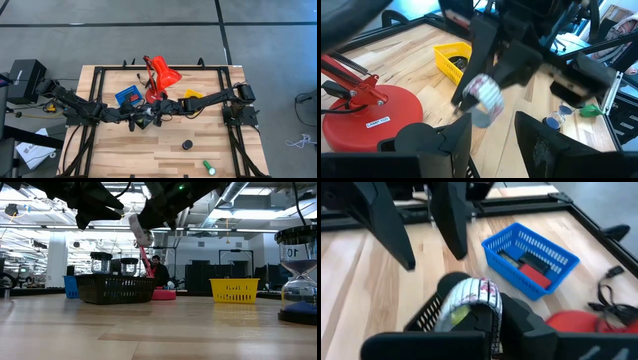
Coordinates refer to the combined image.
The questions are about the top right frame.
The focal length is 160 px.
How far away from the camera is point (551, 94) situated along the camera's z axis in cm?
51.2

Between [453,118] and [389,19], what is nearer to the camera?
[453,118]

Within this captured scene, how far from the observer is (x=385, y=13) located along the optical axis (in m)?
0.558

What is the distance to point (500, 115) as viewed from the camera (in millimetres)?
385

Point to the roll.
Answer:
(483, 99)

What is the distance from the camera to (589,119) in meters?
0.468

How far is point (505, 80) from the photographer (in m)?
0.148

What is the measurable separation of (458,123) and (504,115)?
0.311 meters

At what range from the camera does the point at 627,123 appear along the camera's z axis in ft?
1.983

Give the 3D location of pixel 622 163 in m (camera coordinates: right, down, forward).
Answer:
(0.032, 0.016, 0.036)

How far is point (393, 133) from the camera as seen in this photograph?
25.2 centimetres

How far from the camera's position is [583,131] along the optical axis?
41.9cm

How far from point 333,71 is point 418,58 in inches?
10.58

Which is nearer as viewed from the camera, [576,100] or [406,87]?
[576,100]

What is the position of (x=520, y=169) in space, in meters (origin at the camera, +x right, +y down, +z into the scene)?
(0.072, 0.145, 0.294)

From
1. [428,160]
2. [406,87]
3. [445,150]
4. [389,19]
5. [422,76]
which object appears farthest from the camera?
[389,19]

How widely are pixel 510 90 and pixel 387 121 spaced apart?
1.058 feet

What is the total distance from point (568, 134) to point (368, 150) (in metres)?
0.417

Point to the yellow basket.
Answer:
(451,58)
